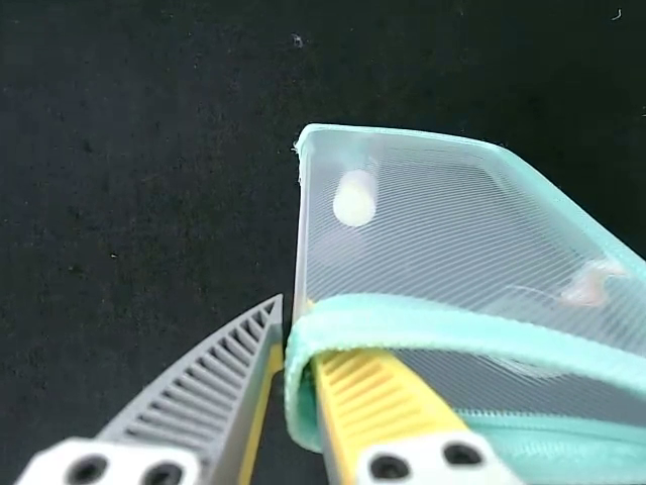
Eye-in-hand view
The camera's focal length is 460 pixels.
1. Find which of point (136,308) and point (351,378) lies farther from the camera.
Point (136,308).
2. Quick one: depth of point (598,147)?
284mm.
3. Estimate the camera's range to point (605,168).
283mm.
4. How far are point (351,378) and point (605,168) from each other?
262mm.
